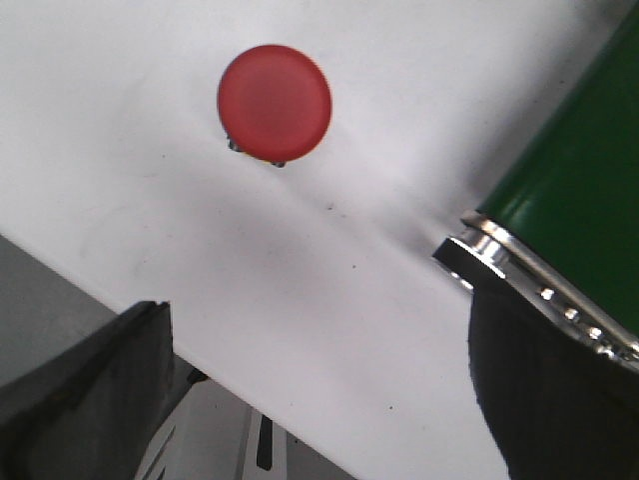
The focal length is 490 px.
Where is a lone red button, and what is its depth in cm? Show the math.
Pixel: (275, 102)
Edges: (220, 83), (329, 124)
Size in pixels = sqrt((329 - 220)^2 + (124 - 83)^2) = 116 px
Actual size ≈ 3.8 cm
Distance from the camera = focal length * actual size / size in pixels = 490 * 3.8 / 116 = 16.1 cm
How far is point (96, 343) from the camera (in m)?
0.09
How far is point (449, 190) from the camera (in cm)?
25.1
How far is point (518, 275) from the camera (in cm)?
19.2
